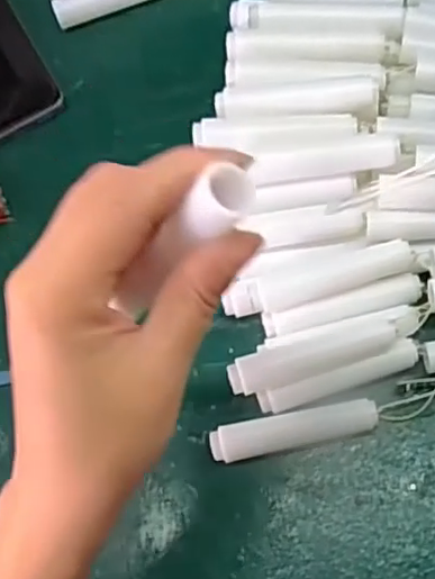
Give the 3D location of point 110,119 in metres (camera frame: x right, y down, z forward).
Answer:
(-0.067, -0.106, 0.480)

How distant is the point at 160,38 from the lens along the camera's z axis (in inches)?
19.55

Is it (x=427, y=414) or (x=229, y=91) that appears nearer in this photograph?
(x=427, y=414)

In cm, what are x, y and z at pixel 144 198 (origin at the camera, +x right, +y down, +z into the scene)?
(-2.0, -2.4, 20.3)

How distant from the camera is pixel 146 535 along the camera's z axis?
0.345 meters

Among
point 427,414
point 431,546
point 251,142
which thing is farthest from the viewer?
point 251,142

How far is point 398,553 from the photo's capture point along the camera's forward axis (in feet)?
1.028

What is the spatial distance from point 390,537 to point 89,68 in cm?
36.2

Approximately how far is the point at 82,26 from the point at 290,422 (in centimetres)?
31.1

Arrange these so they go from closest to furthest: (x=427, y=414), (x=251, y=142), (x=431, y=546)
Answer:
(x=431, y=546) < (x=427, y=414) < (x=251, y=142)

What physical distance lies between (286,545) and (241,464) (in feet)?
0.166

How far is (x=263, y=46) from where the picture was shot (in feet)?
1.327

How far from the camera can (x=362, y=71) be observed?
15.62 inches

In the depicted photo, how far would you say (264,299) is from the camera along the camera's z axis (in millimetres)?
360

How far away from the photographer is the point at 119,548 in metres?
0.343

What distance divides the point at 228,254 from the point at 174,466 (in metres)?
0.184

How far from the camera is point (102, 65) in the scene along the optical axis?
492mm

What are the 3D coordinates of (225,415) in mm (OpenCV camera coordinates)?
(5, 72, 368)

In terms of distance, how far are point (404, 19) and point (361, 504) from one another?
0.890 ft

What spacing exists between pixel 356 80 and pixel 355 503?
0.769ft

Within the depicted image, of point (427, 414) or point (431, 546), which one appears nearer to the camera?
point (431, 546)

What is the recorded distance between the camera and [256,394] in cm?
35.0

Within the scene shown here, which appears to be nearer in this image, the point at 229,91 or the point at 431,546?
the point at 431,546
